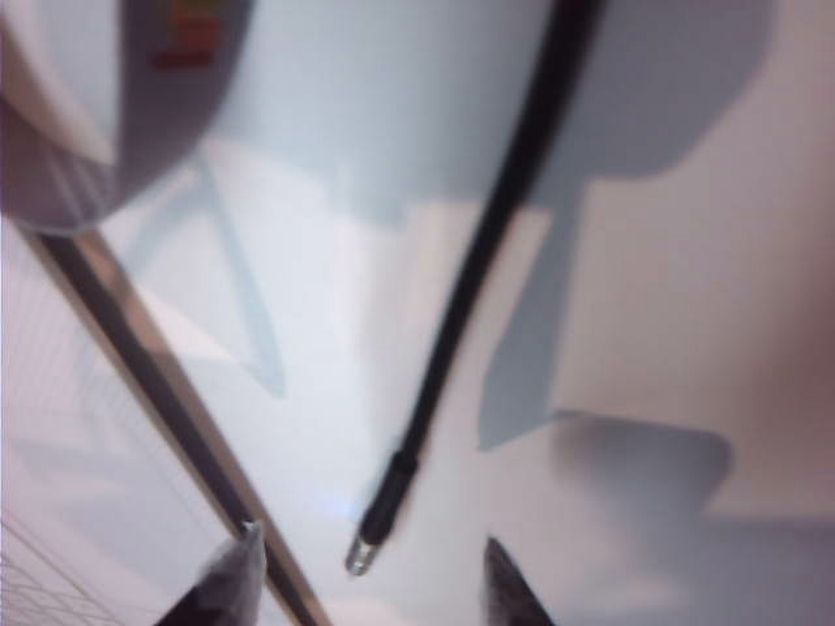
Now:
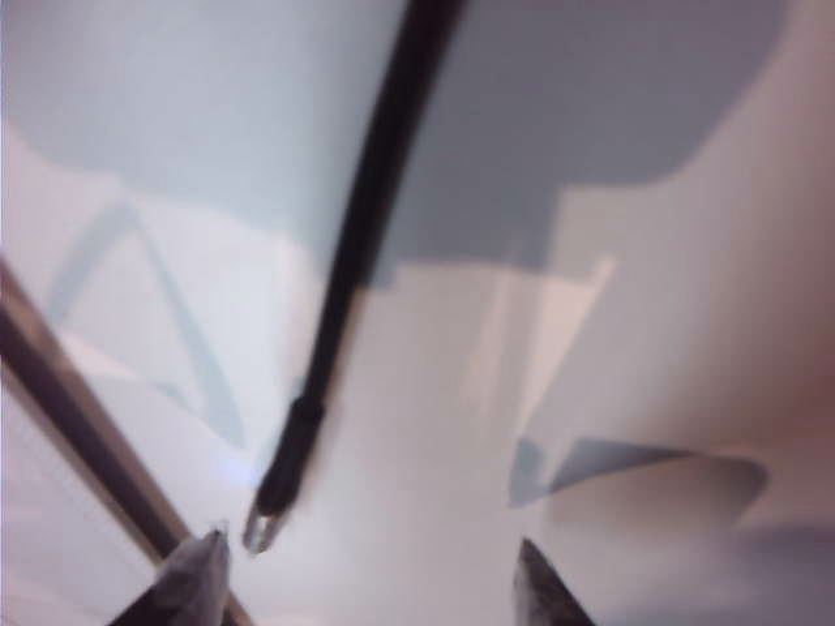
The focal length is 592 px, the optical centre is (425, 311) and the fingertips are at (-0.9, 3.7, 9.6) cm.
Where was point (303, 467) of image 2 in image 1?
[398, 508]
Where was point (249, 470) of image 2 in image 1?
[351, 505]
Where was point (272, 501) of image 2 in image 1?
[371, 533]
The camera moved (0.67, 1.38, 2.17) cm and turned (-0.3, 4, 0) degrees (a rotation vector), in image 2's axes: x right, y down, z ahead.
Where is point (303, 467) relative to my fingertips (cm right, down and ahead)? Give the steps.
Same point in image 1: (398, 508)
Lens distortion: small
Without the rotation = (398, 508) rotated by (0.3, -4, 0) degrees = (356, 506)
Shift in x = 356 - 303 = 53 px
Pixels from centre = 356 - 425 = -69 px
Depth = (focal length * move right - pixels from centre * move ahead) / shift = (592 * 0.67 - (-69) * 2.17) / 53 = (396.64 - (-149.73)) / 53 = 546.37 / 53 = 10.3 cm
Right of the camera = (x - centre x) * depth / focal length = (303 - 425) * 10.3 / 592 = -2.1 cm
Down from the camera = (y - centre y) * depth / focal length = (467 - 311) * 10.3 / 592 = 2.7 cm
Offset = (right, down, depth) - fingertips = (-2.1, 2.7, 10.3) - (-0.9, 3.7, 9.6) = (-1.2, -1.0, 0.7) cm
Would the fingertips close on that exact spot? maybe
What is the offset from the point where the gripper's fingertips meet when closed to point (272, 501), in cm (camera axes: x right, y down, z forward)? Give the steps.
Same point in image 1: (371, 533)
Lens distortion: small
Without the rotation = (371, 533) rotated by (0.3, -4, 0) degrees = (329, 531)
Shift in x = 329 - 272 = 57 px
Pixels from centre = 329 - 425 = -96 px
Depth = (focal length * move right - pixels from centre * move ahead) / shift = (592 * 0.67 - (-96) * 2.17) / 57 = (396.64 - (-208.32)) / 57 = 604.96 / 57 = 10.6 cm
Right of the camera = (x - centre x) * depth / focal length = (272 - 425) * 10.6 / 592 = -2.7 cm
Down from the camera = (y - centre y) * depth / focal length = (501 - 311) * 10.6 / 592 = 3.4 cm
Offset = (right, down, depth) - fingertips = (-2.7, 3.4, 10.6) - (-0.9, 3.7, 9.6) = (-1.8, -0.3, 1.0) cm
Would the fingertips close on that exact spot? maybe
